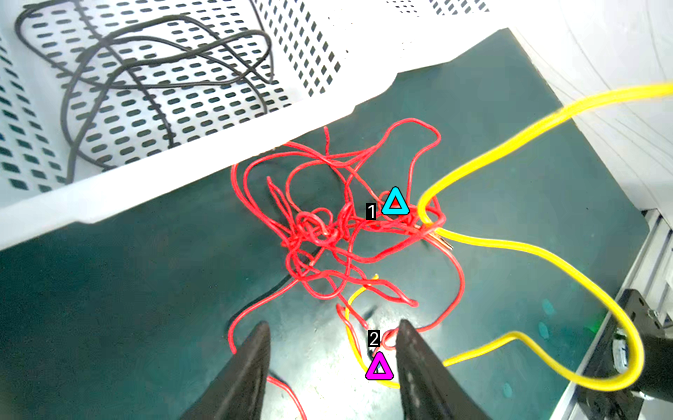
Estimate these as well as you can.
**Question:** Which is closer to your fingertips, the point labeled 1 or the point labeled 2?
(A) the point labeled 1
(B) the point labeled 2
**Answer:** (B) the point labeled 2

